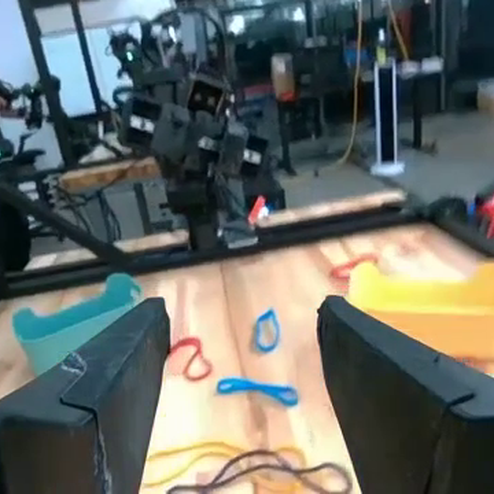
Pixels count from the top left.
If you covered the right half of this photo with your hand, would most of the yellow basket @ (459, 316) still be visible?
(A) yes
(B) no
B

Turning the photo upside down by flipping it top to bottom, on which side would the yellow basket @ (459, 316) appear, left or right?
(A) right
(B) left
A

